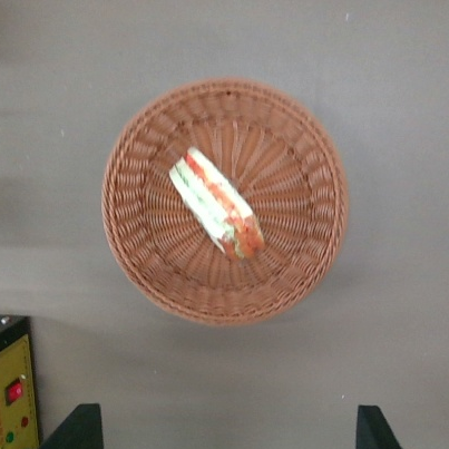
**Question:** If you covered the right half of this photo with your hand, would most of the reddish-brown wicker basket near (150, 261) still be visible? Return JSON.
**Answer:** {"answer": "yes"}

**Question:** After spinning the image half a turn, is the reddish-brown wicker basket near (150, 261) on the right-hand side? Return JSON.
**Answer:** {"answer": "yes"}

